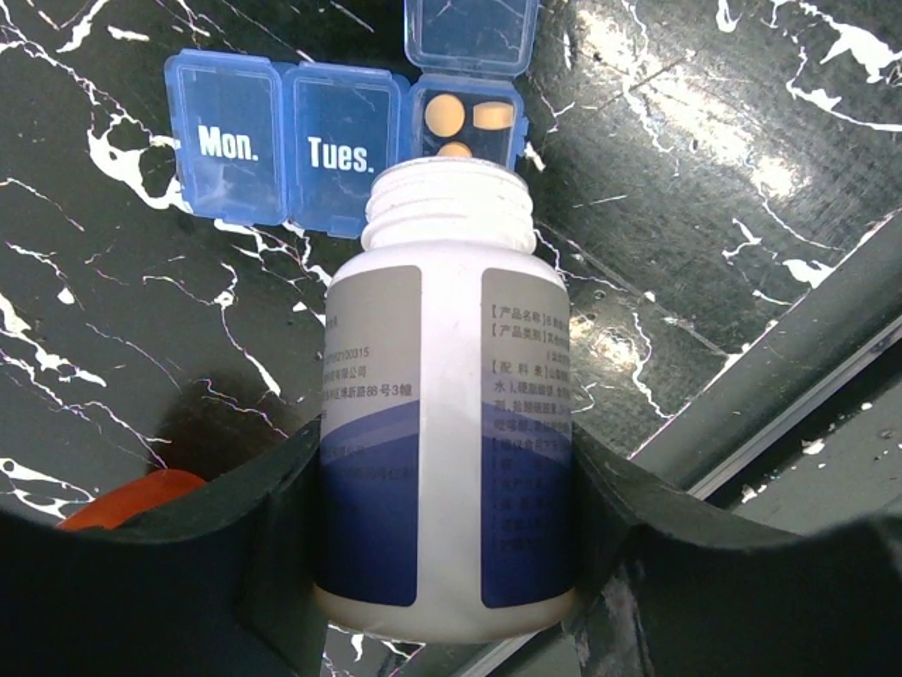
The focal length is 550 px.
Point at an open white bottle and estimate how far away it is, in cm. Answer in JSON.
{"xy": [443, 408], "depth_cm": 9.0}
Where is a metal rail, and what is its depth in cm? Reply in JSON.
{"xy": [763, 382], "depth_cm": 19.5}
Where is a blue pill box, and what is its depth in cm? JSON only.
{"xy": [303, 147], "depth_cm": 13.3}
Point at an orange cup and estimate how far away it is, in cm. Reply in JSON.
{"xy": [133, 497], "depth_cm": 19.4}
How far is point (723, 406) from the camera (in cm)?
20.0
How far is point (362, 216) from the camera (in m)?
0.140
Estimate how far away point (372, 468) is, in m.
0.091
